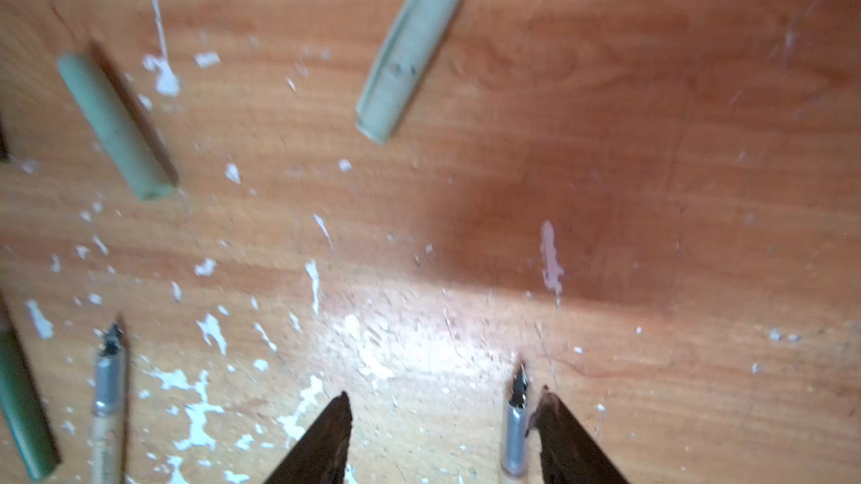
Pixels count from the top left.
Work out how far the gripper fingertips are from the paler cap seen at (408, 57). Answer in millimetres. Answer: I estimate 108 mm.
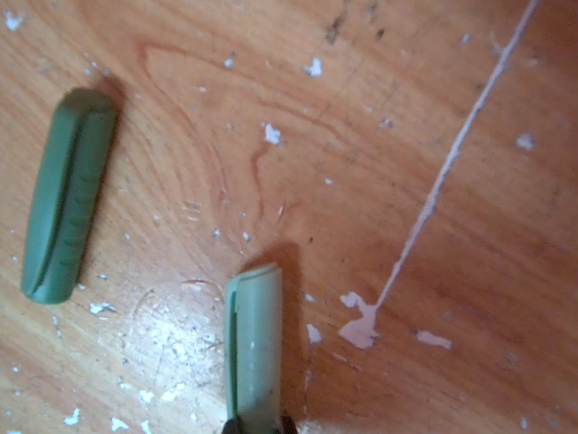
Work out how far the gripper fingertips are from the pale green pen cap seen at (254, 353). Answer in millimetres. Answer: I estimate 28 mm.
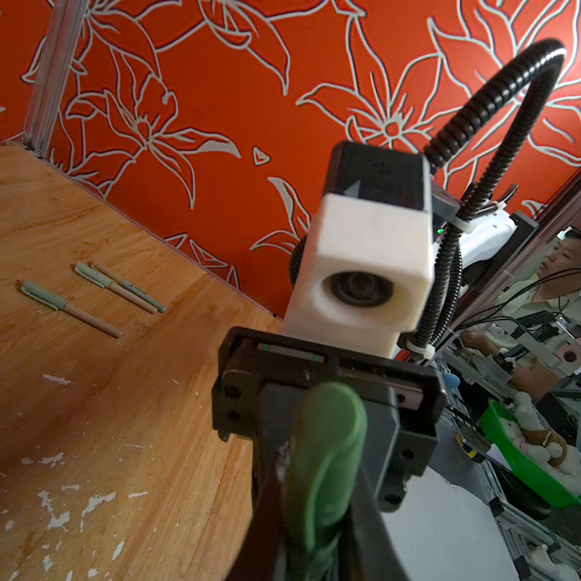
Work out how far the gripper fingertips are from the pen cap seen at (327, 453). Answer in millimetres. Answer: I estimate 34 mm.
